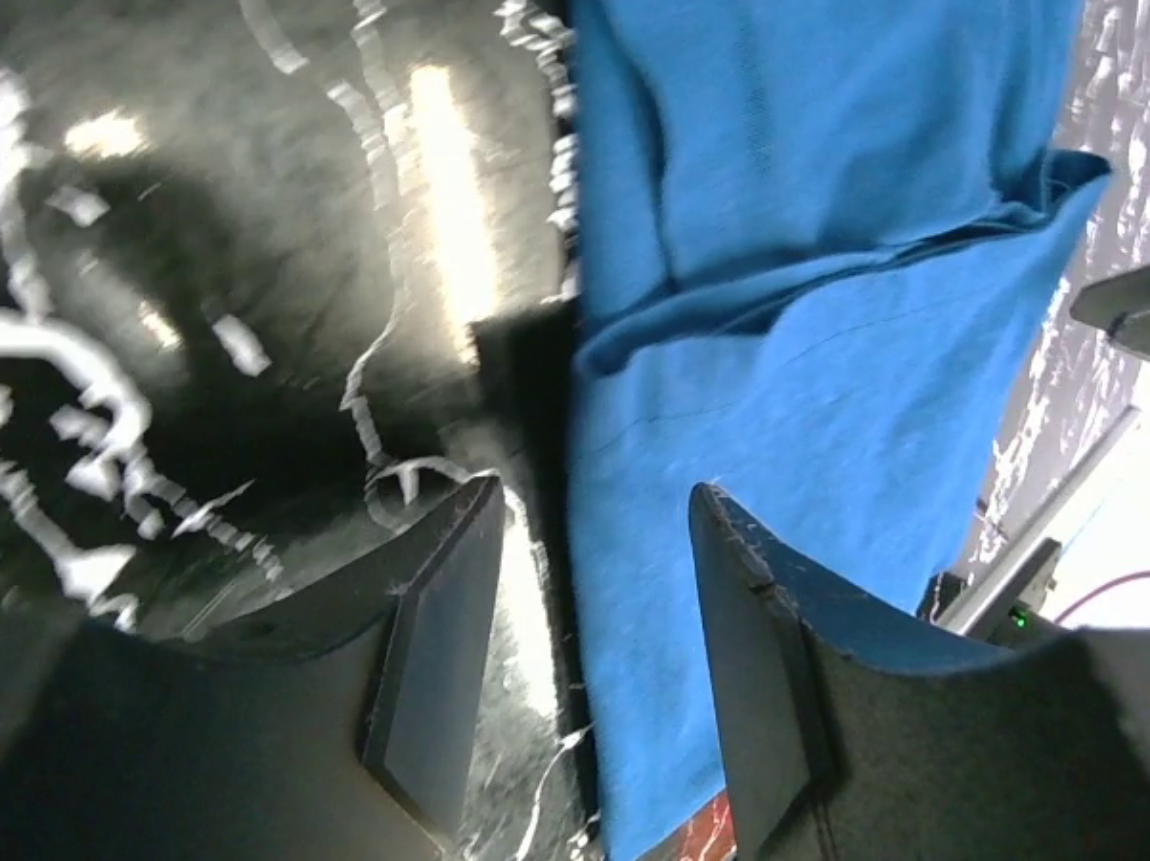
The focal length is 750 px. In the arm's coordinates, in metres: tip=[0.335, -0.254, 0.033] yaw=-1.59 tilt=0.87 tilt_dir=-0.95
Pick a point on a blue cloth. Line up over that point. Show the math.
Blue cloth: pixel (835, 215)
Spot straight below the gripper: (525, 467)
Gap right in the image ≈ 0.086 m
Gap up in the image ≈ 0.050 m
Image right, in the arm's axes = (cos(yaw), sin(yaw)) = (cos(-1.59), sin(-1.59)) = (-0.019, -1.000)
Image up, in the arm's axes = (-sin(yaw), cos(yaw)) = (1.000, -0.019)
Move = gap right × image right + gap up × image up = 0.086 × (-0.019, -1.000) + 0.050 × (1.000, -0.019) = (0.048, -0.087) m
New position = tip + move = (0.335, -0.254) + (0.048, -0.087) = (0.383, -0.341) m
Length of the move = √(0.048² + (-0.087)²) = 0.099 m
Lined up to begin with (within 0.02 m)? 0.099 ≥ 0.02, so no
